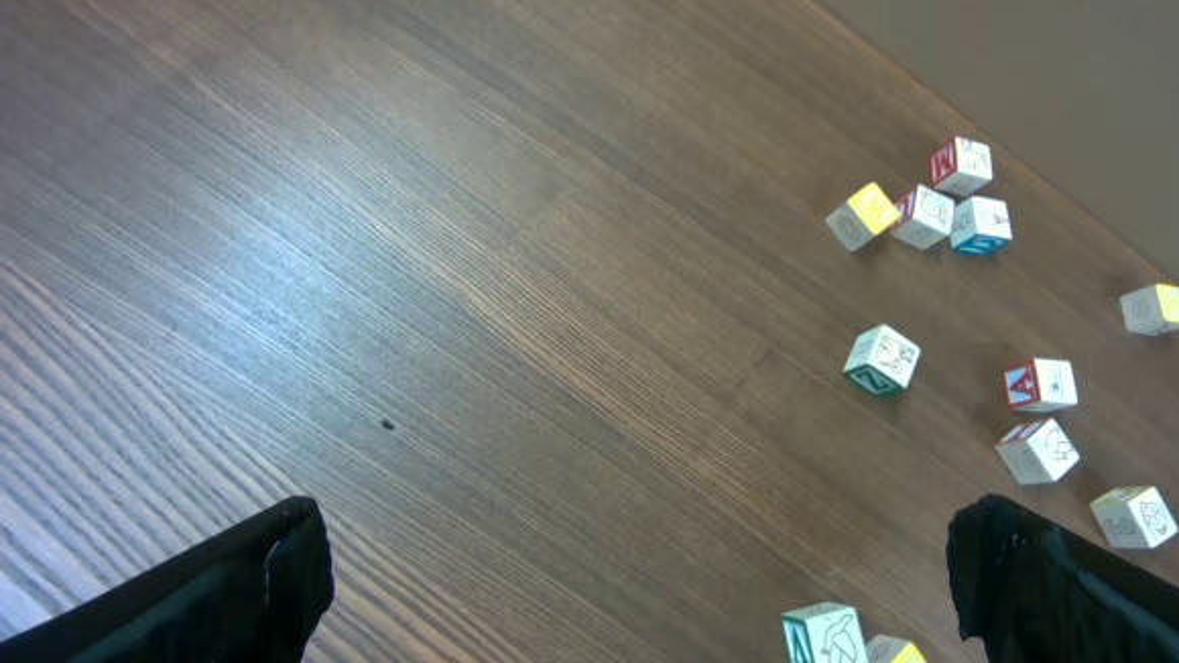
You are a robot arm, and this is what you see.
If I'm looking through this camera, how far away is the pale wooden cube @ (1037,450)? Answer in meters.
0.412 meters.

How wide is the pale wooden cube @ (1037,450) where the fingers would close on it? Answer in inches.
1.6 inches.

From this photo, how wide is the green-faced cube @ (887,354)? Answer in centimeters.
3.9 centimeters.

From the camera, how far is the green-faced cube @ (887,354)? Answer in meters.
0.405 meters.

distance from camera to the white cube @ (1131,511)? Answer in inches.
16.4 inches.

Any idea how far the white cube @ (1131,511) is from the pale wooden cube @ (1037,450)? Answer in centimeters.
7.6 centimeters.

